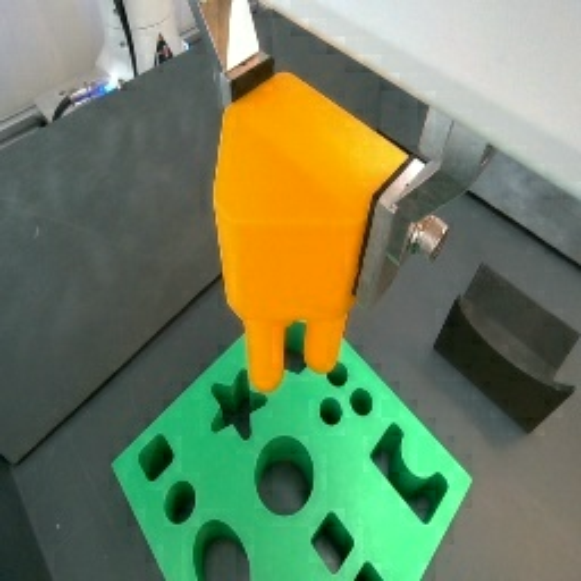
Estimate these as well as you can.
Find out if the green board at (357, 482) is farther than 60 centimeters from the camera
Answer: No
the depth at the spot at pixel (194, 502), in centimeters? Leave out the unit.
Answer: 33
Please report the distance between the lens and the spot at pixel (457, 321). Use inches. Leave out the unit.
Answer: 15
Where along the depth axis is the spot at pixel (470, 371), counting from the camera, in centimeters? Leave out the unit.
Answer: 40
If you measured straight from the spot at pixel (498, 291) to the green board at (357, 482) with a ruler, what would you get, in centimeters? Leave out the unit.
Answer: 27
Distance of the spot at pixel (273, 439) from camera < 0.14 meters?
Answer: No
